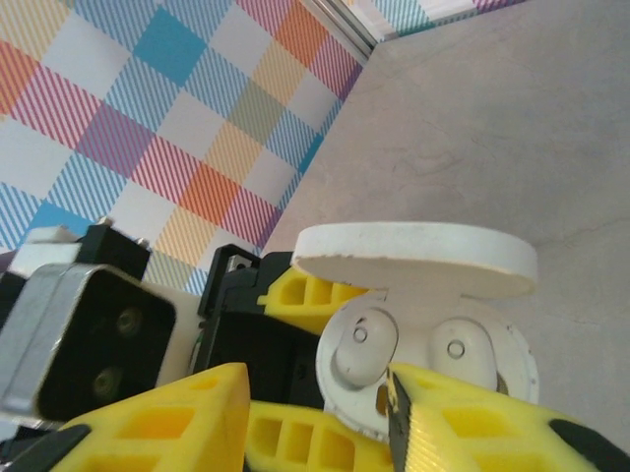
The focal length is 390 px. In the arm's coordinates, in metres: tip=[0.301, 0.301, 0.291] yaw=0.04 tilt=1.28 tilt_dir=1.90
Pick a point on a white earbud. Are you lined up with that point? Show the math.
White earbud: at (366, 348)
Where the gripper would land if it went straight down: (367, 401)
Error right in the image ~ 0.004 m
Error up in the image ~ 0.013 m
Image right, in the arm's axes = (cos(yaw), sin(yaw)) = (cos(0.04), sin(0.04)) = (0.999, 0.040)
Image up, in the arm's axes = (-sin(yaw), cos(yaw)) = (-0.040, 0.999)
Move = error right * image right + error up * image up = 0.004 * (0.999, 0.040) + 0.013 * (-0.040, 0.999) = (0.003, 0.013) m
New position = tip + move = (0.301, 0.301) + (0.003, 0.013) = (0.304, 0.314) m
Length of the move = sqrt(0.003**2 + 0.013**2) = 0.013 m
Lined up (within 0.02 m)? 0.013 < 0.02, so yes
